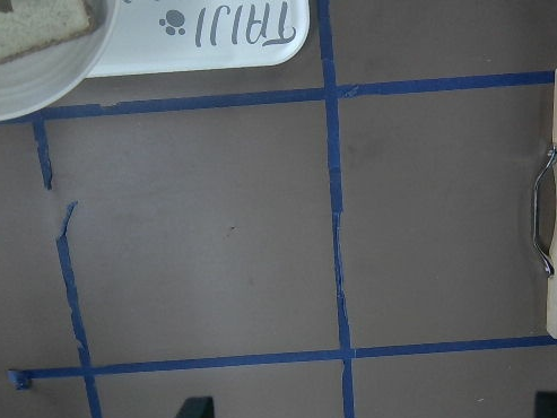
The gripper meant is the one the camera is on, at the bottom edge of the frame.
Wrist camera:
<question>Give the horizontal offset in the image from the fingertips to the bread at [52, 12].
A: right by 185 mm
B: left by 185 mm</question>
<answer>B</answer>
<question>Along the gripper's pointing direction, how far is the fingertip plane from the bread at [52, 12]?
A: 120 mm
B: 182 mm</question>
<answer>B</answer>
<question>Given the wrist camera frame, should the end effector be moved up or down to point directly at the bread at [52, 12]?
A: up
B: down</question>
<answer>A</answer>
